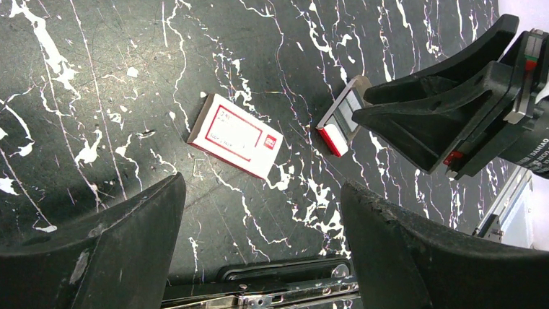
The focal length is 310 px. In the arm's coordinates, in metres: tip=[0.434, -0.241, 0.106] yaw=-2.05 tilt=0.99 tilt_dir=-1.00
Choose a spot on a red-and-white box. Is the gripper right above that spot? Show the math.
Red-and-white box: at (229, 134)
Going straight down, the gripper lands at: (186, 164)
Error right in the image: about 0.027 m
Error up in the image: about 0.021 m
Image right, in the arm's axes = (cos(yaw), sin(yaw)) = (cos(-2.05), sin(-2.05)) = (-0.461, -0.887)
Image up, in the arm's axes = (-sin(yaw), cos(yaw)) = (0.887, -0.461)
Move = error right * image right + error up * image up = 0.027 * (-0.461, -0.887) + 0.021 * (0.887, -0.461) = (0.006, -0.034) m
Goal = tip + move = (0.434, -0.241) + (0.006, -0.034) = (0.440, -0.275) m
Distance to move = sqrt(0.006^2 + (-0.034)^2) = 0.035 m
Lined up (within 0.02 m)? 0.035 >= 0.02, so no
